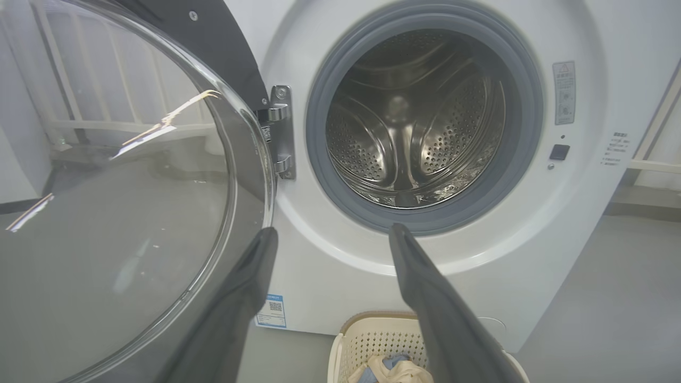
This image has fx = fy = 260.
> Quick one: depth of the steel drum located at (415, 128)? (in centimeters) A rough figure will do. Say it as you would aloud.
seventy centimetres
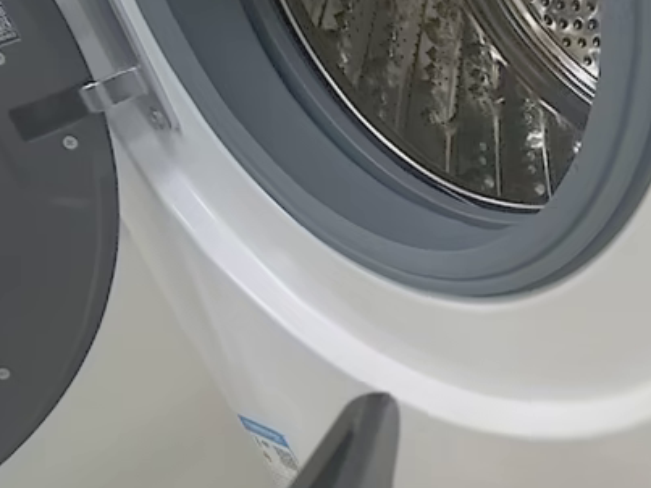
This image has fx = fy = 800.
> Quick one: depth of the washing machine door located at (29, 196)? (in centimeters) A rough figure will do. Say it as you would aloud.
fifty-three centimetres
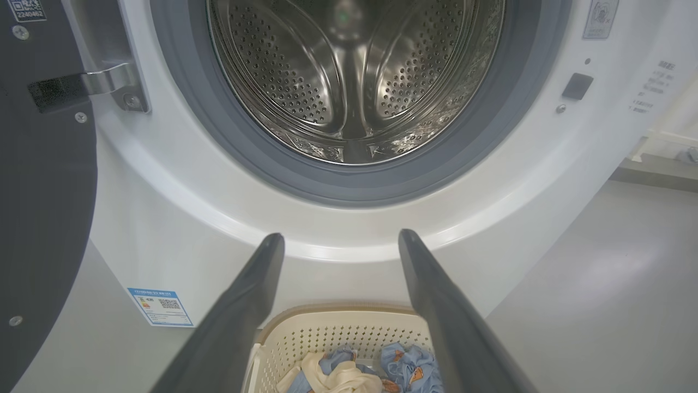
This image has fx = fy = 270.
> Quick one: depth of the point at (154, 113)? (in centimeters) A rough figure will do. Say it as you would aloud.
twenty-four centimetres
